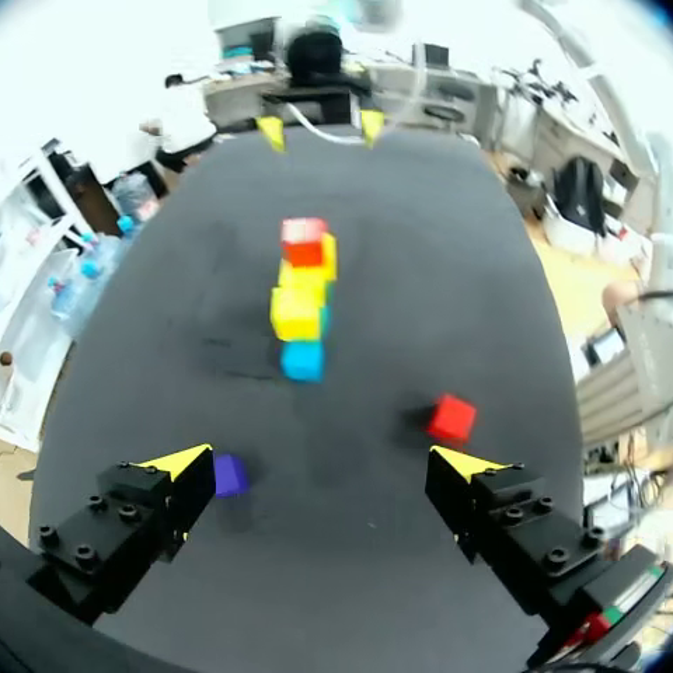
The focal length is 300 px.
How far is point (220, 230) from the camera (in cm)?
41.6
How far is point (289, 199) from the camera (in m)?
0.438
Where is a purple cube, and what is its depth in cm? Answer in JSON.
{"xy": [229, 466], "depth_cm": 22.0}
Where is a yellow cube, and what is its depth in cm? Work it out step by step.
Pixel: (295, 307)
Edge pixels: (295, 288), (295, 340)
Apparent size = 340 - 288 = 52 px
Real size ~ 4.0 cm
Distance from the camera = focal length * real size / apparent size = 300 * 4.0 / 52 = 23.1 cm
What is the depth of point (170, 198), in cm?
50.7
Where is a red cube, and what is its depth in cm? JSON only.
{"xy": [453, 417], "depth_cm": 22.3}
